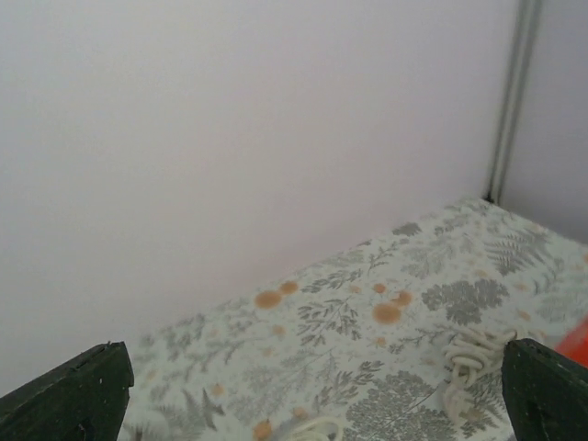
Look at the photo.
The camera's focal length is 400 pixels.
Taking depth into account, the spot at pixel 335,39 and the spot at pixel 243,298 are 39.8 cm apart.
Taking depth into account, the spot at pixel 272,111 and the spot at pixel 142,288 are 29.1 cm apart.
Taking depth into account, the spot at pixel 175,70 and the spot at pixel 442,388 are 47.2 cm apart.
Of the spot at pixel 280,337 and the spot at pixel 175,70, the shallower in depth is the spot at pixel 175,70.
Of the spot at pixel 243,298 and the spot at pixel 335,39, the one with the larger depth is the spot at pixel 243,298.
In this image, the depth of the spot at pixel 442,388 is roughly 46.0 cm.
